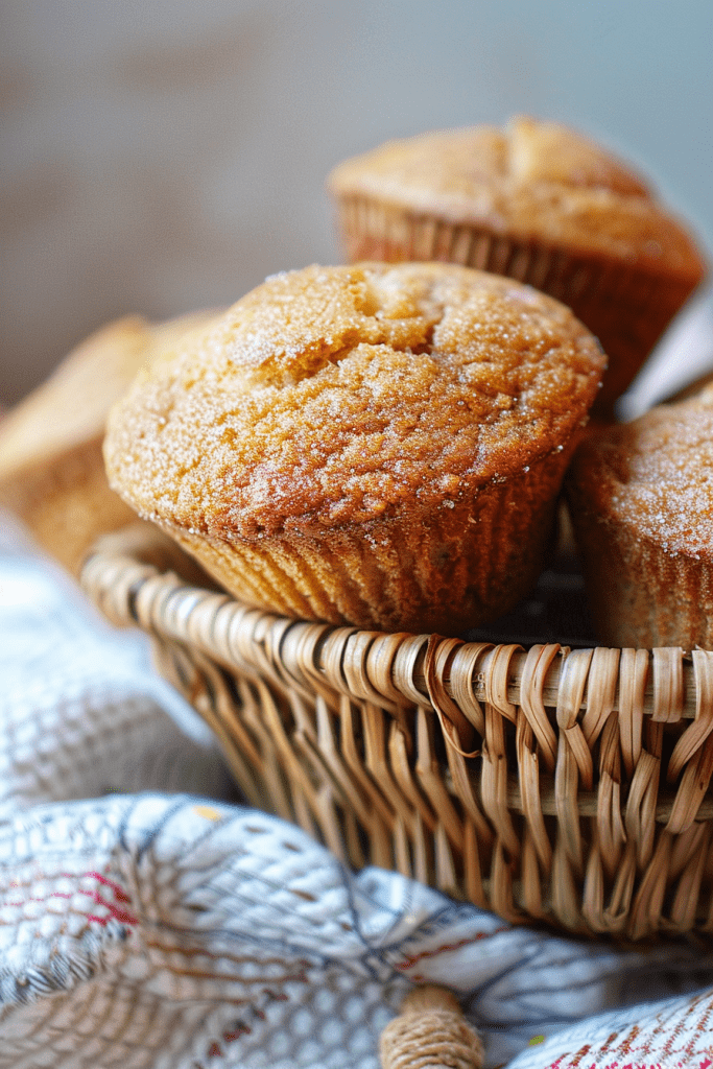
Query: open gripper how much for the muffin at (x=365, y=443), in centimetres?
Result: 7.2
Query: Distance of the muffin at (x=365, y=443) from the lens, in centimetres?
Result: 16.4
